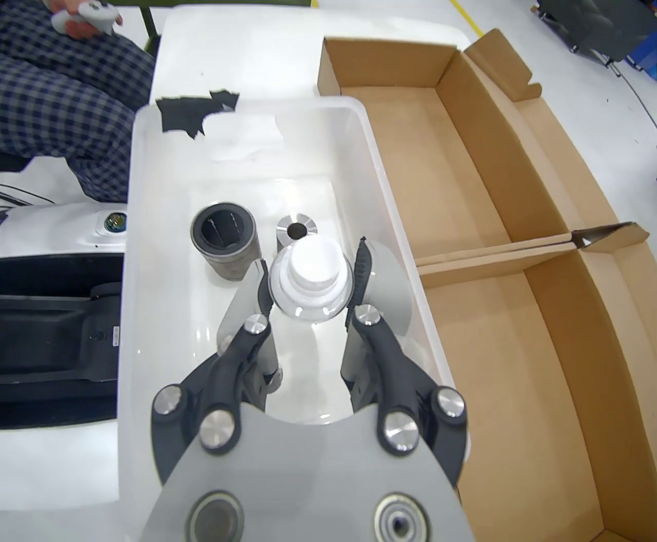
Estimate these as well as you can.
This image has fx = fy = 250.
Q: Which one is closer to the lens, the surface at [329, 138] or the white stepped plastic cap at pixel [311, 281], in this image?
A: Comparing how far the surface at [329, 138] and the white stepped plastic cap at pixel [311, 281] are from the camera, the nearer is the white stepped plastic cap at pixel [311, 281].
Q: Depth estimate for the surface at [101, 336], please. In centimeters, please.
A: From the viewpoint of this photo, the surface at [101, 336] is 48.2 cm away.
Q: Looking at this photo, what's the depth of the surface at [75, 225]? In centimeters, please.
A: The surface at [75, 225] lies at roughly 45.5 cm from the camera.
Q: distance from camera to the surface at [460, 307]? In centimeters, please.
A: The distance between the lens and the surface at [460, 307] is 26.9 cm.
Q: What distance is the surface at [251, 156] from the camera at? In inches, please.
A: The depth of the surface at [251, 156] is 10.2 in.
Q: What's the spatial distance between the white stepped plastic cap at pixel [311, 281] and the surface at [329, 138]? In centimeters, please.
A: Measured point to point, the white stepped plastic cap at pixel [311, 281] and the surface at [329, 138] are 21.1 cm apart.
